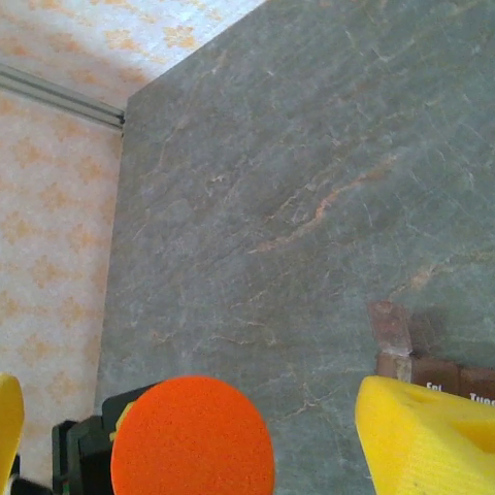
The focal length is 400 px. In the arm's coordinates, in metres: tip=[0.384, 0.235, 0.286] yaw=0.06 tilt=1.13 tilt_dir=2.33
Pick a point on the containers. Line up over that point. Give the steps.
Containers: pixel (432, 373)
Going straight down, the gripper lands: right of the image
Error right in the image ≈ -0.052 m
Error up in the image ≈ 0.003 m
Image right, in the arm's axes = (cos(yaw), sin(yaw)) = (cos(0.06), sin(0.06)) = (0.998, 0.060)
Image up, in the arm's axes = (-sin(yaw), cos(yaw)) = (-0.060, 0.998)
Move = error right × image right + error up × image up = -0.052 × (0.998, 0.060) + 0.003 × (-0.060, 0.998) = (-0.052, 0.000) m
New position = tip + move = (0.384, 0.235) + (-0.052, 0.000) = (0.332, 0.235) m
Distance to move = √((-0.052)² + 0.000²) = 0.052 m
Lined up already (within 0.02 m)? 0.052 ≥ 0.02, so no
